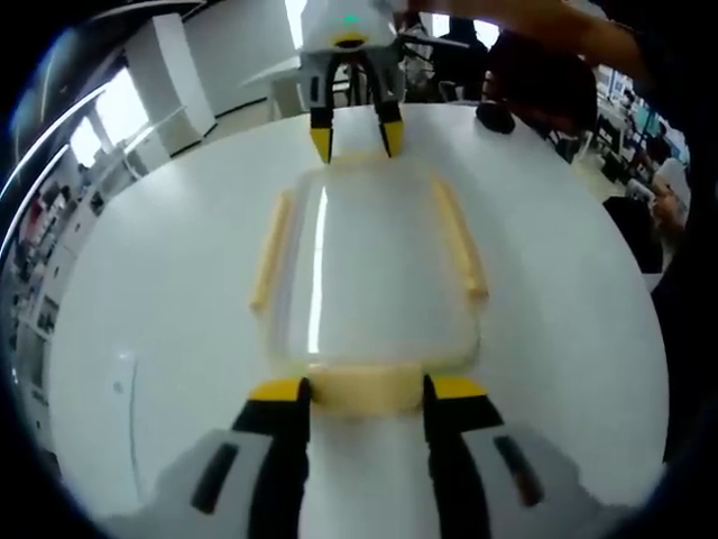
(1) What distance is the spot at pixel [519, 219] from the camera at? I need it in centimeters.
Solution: 18.5
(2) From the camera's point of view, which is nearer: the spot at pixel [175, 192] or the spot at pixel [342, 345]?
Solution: spot at pixel [342, 345]
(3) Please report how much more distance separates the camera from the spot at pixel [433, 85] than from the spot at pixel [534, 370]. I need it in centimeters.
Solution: 110.1
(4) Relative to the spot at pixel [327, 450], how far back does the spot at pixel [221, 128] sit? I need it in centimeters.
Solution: 264.2
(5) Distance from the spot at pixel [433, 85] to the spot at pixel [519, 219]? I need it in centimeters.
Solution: 162.1
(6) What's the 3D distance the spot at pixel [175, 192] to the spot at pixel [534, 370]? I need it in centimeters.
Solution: 50.5
